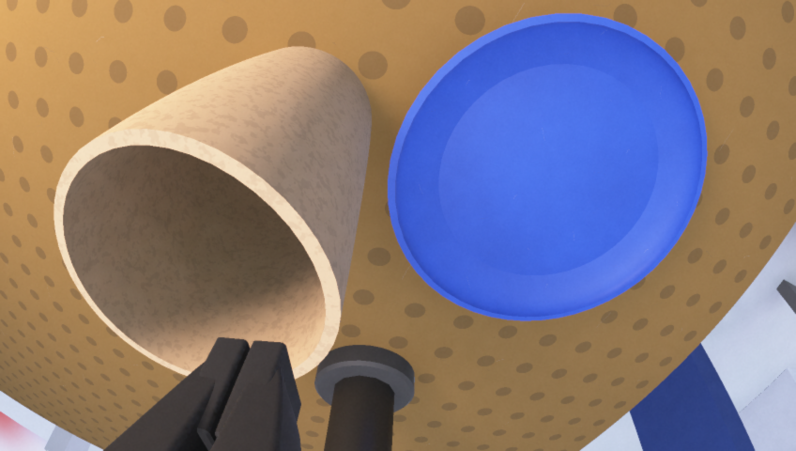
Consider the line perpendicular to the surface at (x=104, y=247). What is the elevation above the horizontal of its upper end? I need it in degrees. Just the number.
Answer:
0
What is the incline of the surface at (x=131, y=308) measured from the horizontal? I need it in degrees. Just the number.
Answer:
90
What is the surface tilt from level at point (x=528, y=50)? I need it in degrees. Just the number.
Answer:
23
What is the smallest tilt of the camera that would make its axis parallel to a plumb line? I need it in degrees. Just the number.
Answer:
33
